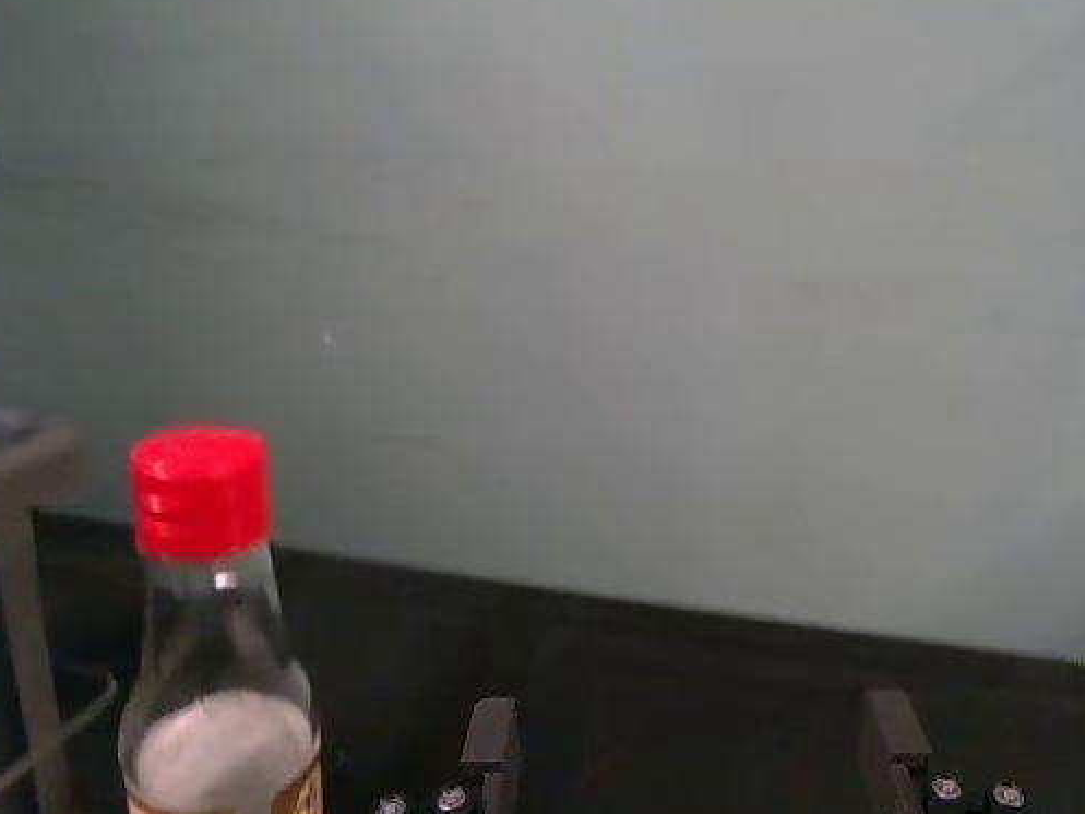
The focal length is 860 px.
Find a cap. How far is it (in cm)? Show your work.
Pixel: (199, 479)
Edges: (196, 426), (203, 561)
Size in the image = √((203 − 196)² + (561 − 426)²) = 135 px
Physical size ≈ 3.3 cm
Distance from the camera = focal length × physical size / size in the image = 860 × 3.3 / 135 = 21.0 cm
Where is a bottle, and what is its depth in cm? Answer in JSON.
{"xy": [219, 729], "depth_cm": 21.2}
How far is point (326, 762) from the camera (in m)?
0.369
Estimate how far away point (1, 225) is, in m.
0.819
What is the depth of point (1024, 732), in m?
0.426
